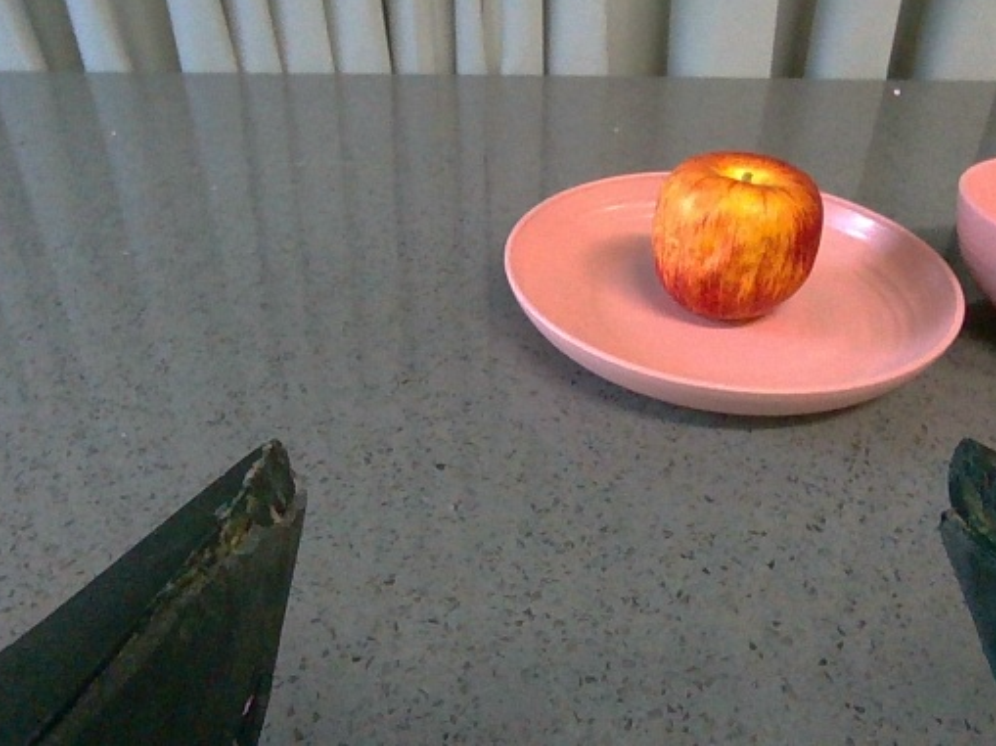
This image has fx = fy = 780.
Does the end effector need a leftward or rightward shift to align with the apple? Answer: right
